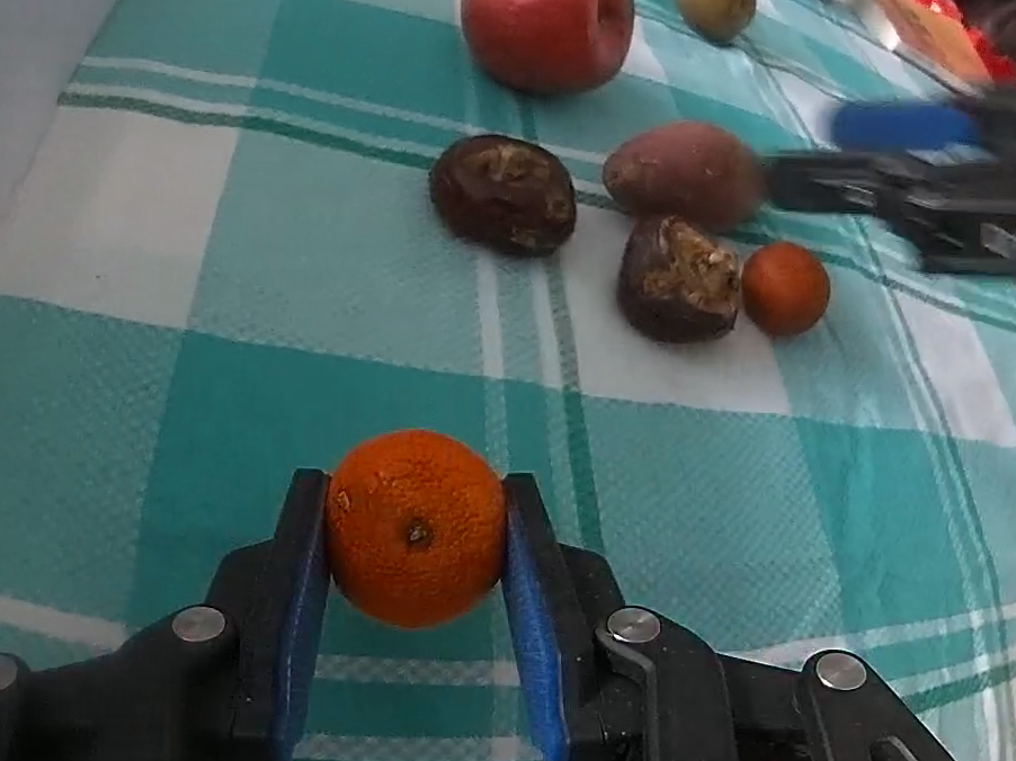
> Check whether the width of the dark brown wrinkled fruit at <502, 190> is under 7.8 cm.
Yes
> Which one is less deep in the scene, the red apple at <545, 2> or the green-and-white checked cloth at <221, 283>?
The green-and-white checked cloth
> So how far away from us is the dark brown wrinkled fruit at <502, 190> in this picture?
19.2 cm
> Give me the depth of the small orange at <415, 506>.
10.3 cm
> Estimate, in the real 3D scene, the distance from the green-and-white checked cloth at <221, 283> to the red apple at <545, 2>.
14.7 cm
